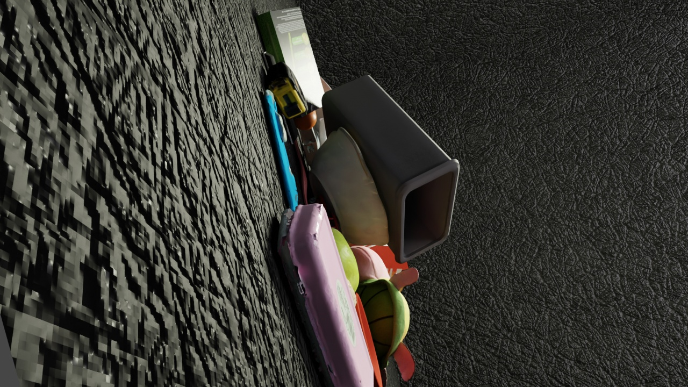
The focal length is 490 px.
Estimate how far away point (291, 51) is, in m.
0.71
